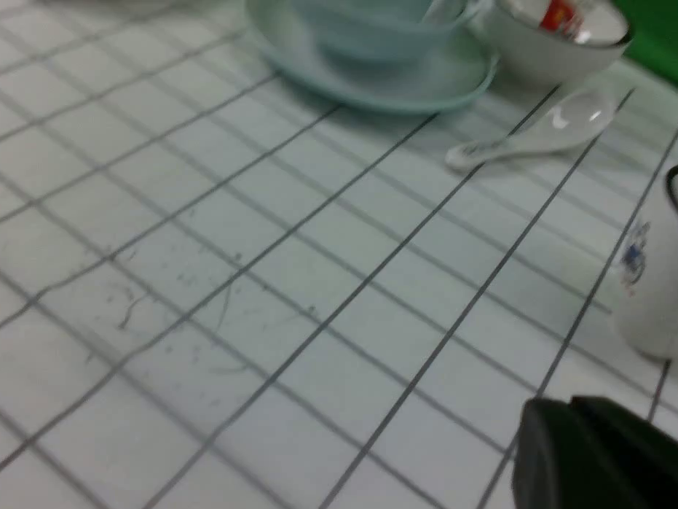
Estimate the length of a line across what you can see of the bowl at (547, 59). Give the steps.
Real size ≈ 9.4 cm
Opposite edges: (490, 43), (630, 43)
Apparent size = 630 - 490 = 140 px
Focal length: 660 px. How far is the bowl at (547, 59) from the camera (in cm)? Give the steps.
Depth = focal length * real size / apparent size = 660 * 9.4 / 140 = 44.3 cm
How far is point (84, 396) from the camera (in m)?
0.249
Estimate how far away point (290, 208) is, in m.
0.349
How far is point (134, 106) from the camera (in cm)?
37.8
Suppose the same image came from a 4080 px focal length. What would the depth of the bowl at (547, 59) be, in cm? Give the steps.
Depth = focal length * real size / apparent size = 4080 * 9.4 / 140 = 273.9 cm
